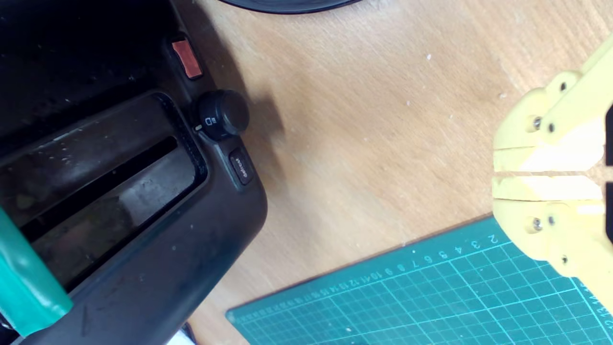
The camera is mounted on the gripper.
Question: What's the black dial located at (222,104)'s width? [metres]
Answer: 0.038 metres.

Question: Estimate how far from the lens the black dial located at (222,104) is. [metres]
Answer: 0.253 metres.

